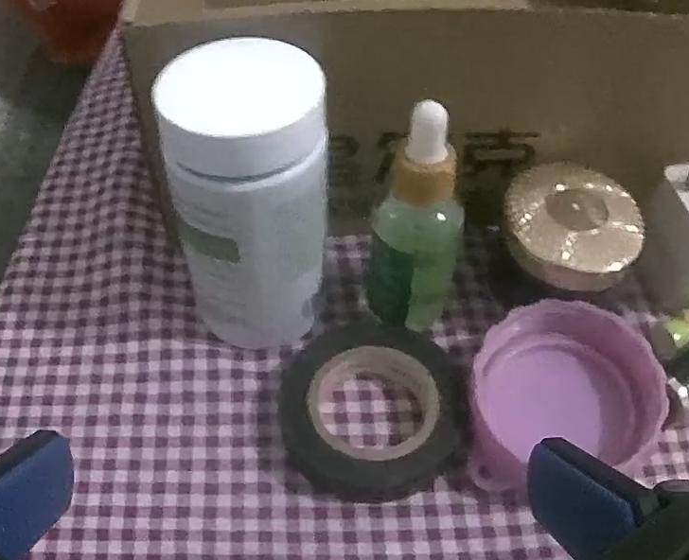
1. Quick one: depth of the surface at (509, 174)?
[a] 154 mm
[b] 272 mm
b
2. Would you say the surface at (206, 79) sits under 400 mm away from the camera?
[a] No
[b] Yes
b
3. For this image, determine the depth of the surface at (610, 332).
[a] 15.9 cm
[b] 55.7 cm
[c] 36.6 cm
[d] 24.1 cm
d
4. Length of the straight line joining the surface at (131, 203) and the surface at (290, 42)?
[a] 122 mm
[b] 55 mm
a
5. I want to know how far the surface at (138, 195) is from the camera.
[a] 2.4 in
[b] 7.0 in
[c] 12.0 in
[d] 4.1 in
c
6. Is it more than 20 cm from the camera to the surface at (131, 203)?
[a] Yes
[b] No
a
